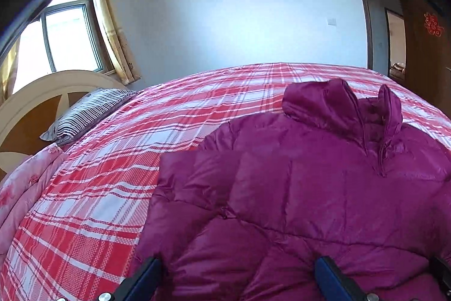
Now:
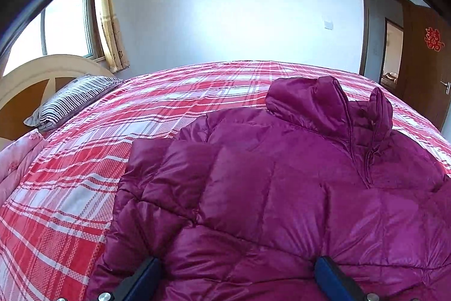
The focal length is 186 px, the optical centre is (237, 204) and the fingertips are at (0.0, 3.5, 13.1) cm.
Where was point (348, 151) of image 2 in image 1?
[362, 147]
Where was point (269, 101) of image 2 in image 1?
[286, 106]
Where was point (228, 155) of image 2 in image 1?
[251, 158]
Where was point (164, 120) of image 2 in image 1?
[185, 128]
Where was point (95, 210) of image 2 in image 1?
[127, 216]
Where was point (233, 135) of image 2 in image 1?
[256, 140]
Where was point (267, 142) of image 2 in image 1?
[287, 144]
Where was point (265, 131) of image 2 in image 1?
[285, 134]
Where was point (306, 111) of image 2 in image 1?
[320, 113]
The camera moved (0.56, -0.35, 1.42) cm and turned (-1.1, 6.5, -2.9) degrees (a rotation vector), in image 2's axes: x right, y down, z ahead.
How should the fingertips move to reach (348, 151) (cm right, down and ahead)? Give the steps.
Same point in image 1: (362, 147)
Lens distortion: too large to triangulate
Depth ≈ 15.5 cm
Right of the camera ≈ 11.0 cm
Down from the camera ≈ -5.3 cm
From the fingertips = (right, down, depth) - fingertips = (11.0, -5.3, 15.5) - (0.0, 3.5, 13.1) = (11.0, -8.8, 2.4) cm
Between the fingers? no
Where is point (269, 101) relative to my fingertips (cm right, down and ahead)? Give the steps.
Same point in image 1: (286, 106)
Lens distortion: too large to triangulate
Depth ≈ 18.9 cm
Right of the camera ≈ 3.7 cm
Down from the camera ≈ -11.9 cm
From the fingertips = (right, down, depth) - fingertips = (3.7, -11.9, 18.9) - (0.0, 3.5, 13.1) = (3.7, -15.4, 5.8) cm
Between the fingers? no
